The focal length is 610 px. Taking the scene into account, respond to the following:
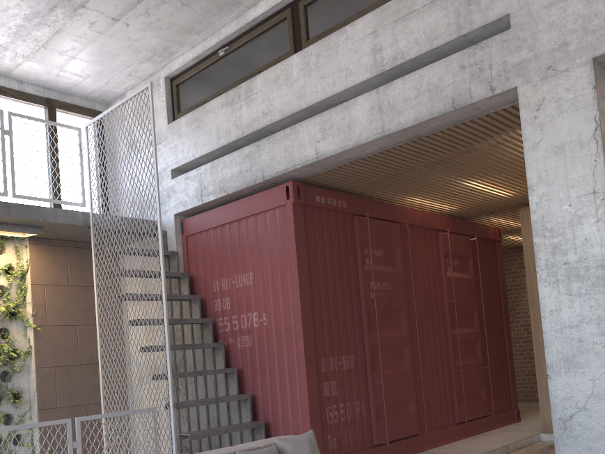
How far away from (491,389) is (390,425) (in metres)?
2.46

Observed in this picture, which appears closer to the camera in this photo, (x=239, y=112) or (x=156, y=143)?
(x=239, y=112)

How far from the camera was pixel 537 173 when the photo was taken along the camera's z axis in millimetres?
4583

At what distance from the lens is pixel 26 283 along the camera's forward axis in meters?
7.30

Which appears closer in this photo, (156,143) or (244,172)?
(244,172)

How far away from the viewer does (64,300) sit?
7490 mm

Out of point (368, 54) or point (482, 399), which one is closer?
point (368, 54)

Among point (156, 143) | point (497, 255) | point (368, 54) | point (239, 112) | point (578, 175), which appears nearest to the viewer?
point (578, 175)

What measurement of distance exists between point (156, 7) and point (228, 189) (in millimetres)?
1985

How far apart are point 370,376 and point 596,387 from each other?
2.98 meters

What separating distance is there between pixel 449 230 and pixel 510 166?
2029 mm

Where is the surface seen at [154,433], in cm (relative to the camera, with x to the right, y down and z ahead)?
(-145, 201, 573)

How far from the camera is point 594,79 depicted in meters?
4.41

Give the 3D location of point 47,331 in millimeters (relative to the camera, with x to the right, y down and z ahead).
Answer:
(-3099, 1252, 7234)

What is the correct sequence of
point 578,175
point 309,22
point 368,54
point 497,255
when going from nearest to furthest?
1. point 578,175
2. point 368,54
3. point 309,22
4. point 497,255

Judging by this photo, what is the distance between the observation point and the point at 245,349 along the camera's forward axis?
6663mm

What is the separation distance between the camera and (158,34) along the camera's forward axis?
7245 millimetres

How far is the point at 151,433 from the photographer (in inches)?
231

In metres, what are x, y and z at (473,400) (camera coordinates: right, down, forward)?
(2.40, 2.42, 8.39)

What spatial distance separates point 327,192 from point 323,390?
7.10ft

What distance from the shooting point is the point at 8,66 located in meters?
7.59

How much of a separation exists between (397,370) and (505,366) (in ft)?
9.81

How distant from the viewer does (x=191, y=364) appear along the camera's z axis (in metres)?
7.11
